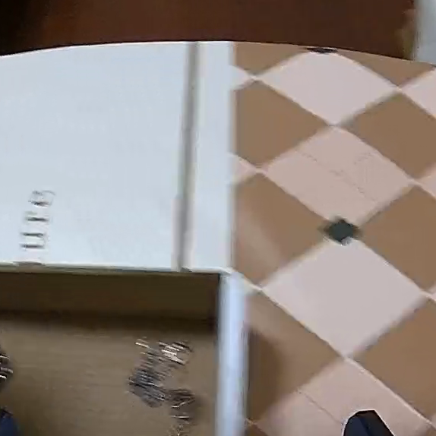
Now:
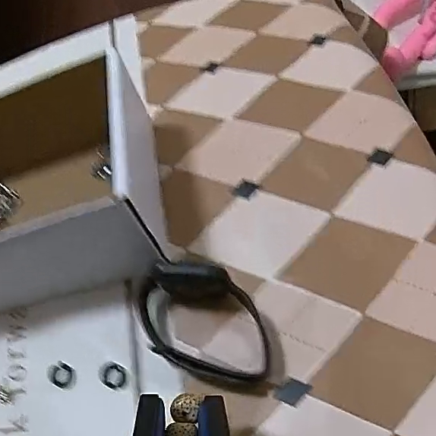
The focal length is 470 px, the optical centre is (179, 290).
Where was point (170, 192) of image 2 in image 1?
out of view
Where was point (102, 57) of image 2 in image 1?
[213, 280]
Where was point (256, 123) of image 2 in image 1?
[382, 379]
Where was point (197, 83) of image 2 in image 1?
[318, 257]
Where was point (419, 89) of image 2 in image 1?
out of view
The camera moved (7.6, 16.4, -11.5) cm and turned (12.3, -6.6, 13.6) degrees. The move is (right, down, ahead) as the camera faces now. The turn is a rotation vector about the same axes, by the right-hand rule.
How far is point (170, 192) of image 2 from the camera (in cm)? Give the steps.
Match in image 1: out of view, so can't triangulate
Estimated depth ≈ 28.5 cm
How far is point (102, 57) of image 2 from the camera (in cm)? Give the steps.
Match in image 1: (213, 280)
Lens distortion: too large to triangulate
Estimated depth ≈ 25.7 cm
